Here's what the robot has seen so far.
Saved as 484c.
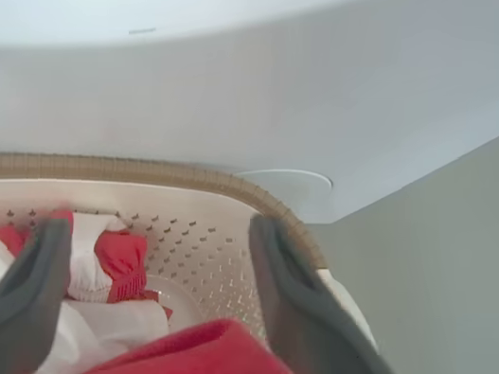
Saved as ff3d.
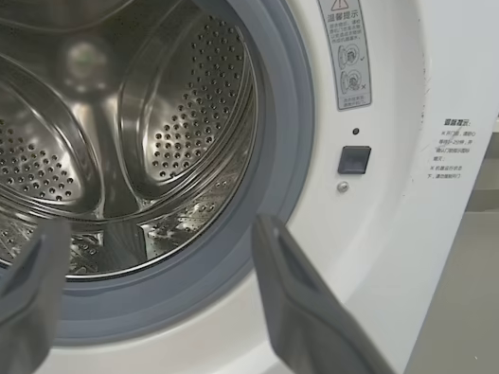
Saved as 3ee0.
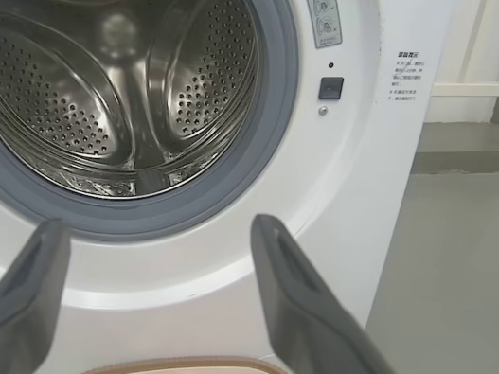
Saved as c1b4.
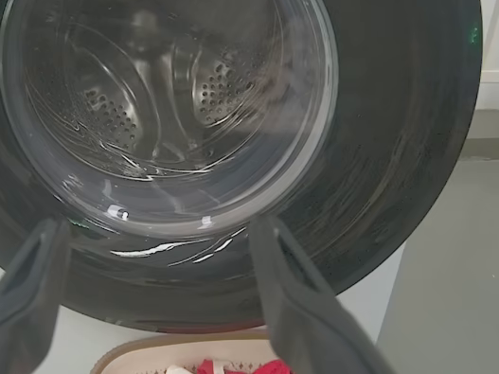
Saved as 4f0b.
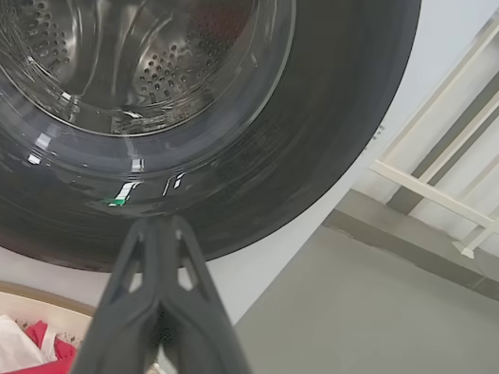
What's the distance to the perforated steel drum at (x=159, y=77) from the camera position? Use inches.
17.8 inches.

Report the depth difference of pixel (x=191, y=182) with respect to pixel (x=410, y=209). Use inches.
-48.2 inches.

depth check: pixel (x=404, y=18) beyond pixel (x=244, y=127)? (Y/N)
N.

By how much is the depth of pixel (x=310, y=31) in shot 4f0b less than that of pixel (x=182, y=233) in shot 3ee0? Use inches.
3.0 inches.

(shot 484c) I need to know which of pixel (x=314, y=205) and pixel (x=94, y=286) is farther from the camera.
Pixel (x=314, y=205).

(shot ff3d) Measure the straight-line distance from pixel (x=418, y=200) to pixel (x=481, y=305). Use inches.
35.7 inches.

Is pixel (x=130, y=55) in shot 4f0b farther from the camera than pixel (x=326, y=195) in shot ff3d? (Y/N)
Y.

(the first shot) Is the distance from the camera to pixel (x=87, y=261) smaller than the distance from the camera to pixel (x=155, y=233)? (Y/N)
Y.

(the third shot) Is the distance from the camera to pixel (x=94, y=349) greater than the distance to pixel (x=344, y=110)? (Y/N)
Y.

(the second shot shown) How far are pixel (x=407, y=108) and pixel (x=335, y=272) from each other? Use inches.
5.3 inches.

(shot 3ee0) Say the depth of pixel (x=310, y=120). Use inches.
18.1 inches.

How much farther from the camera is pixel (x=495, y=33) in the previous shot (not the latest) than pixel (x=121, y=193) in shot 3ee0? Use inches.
39.5 inches.

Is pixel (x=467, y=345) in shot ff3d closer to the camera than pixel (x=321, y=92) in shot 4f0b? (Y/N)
N.

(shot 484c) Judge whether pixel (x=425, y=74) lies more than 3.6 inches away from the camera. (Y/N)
Y.

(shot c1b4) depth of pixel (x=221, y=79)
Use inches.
18.5 inches.

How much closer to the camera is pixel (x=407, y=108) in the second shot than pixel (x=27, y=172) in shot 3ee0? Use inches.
4.2 inches.

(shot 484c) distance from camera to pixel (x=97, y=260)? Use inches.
9.9 inches.

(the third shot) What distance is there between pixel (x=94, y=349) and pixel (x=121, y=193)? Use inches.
8.1 inches.

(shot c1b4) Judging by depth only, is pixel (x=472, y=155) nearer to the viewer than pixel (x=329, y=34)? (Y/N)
N.

